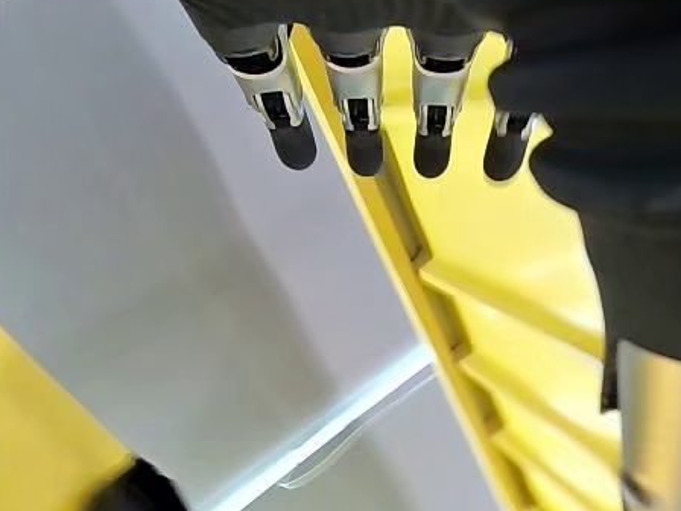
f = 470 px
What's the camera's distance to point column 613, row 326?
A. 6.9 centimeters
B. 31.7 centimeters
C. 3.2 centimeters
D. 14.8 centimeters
A.
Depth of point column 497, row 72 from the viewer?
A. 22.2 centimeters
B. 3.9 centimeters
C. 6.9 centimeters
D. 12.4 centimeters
C.
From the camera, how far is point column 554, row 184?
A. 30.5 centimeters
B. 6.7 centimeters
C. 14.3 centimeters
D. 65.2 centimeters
B.
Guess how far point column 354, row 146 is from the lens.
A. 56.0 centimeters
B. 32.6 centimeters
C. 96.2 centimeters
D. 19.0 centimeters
D.
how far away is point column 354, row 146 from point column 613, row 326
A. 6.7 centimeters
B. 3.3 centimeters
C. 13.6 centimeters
C.
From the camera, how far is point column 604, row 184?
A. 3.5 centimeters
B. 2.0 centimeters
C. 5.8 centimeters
C.
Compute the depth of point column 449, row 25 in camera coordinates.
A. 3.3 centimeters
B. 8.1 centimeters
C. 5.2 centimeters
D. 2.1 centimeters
B.
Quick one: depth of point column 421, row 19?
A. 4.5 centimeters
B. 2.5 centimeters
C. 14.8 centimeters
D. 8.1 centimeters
D.
